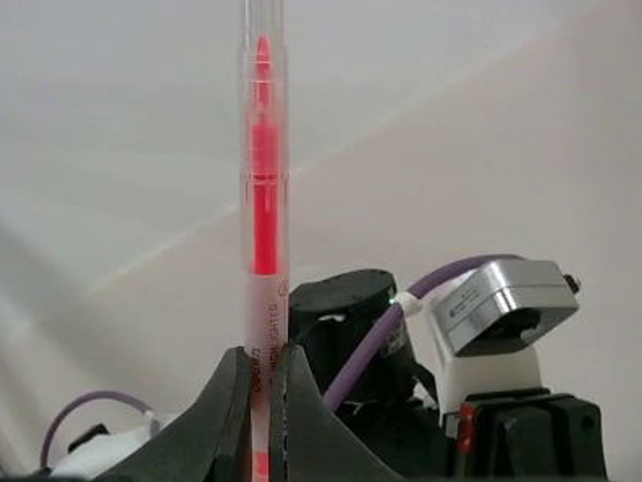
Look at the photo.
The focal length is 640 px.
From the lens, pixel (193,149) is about 79.1 centimetres away.
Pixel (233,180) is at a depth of 79.4 centimetres.
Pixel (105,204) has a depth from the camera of 78.8 centimetres.
